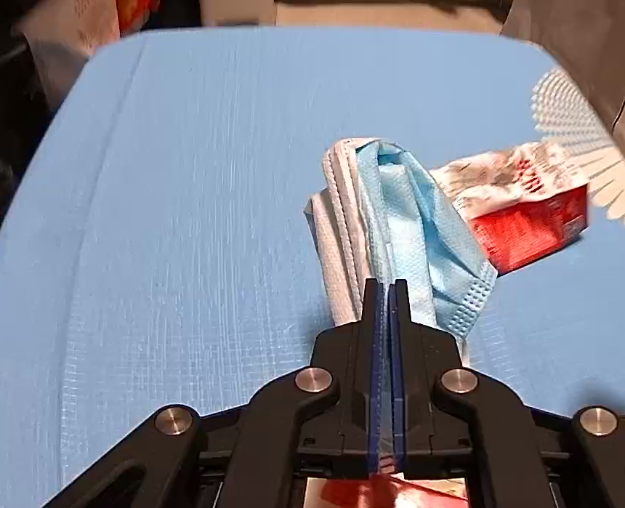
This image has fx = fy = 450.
How far is the spot at pixel (x=32, y=209) from me, looking through this camera? Answer in cm. Roughly is fine. Tell me briefly.
Answer: Around 26 cm.
Any idea how far the spot at pixel (x=402, y=227) is from the spot at pixel (x=32, y=209)? Answer in cm. Roughly is fine. Tell me briefly.
Answer: Looks like 25 cm.
What's the range from the camera to the blue face mask located at (x=408, y=215)? Answer in cm. Roughly is fine. Tell me briefly.
Answer: Somewhere near 15 cm.
What distance is there between the blue face mask located at (x=408, y=215) and the spot at pixel (x=323, y=6)? Answer in cm. Roughly is fine. Tell me briefly.
Answer: Best guess: 112 cm.
How far does the camera sit from the spot at pixel (x=624, y=172)? Answer in cm. Roughly is fine. Tell me briefly.
Answer: Close to 29 cm.
does the spot at pixel (x=402, y=227) sit further than 30 cm away from the lens
Return a boolean.
Answer: False
Camera distance of the spot at pixel (x=418, y=300)? Answer in cm. Roughly is fine. Tell me briefly.
Answer: Its depth is about 14 cm.
Which one is farther, camera-wise: the spot at pixel (x=455, y=307) or the spot at pixel (x=46, y=411)? Tell me briefly.
Answer: The spot at pixel (x=46, y=411) is the more distant one.
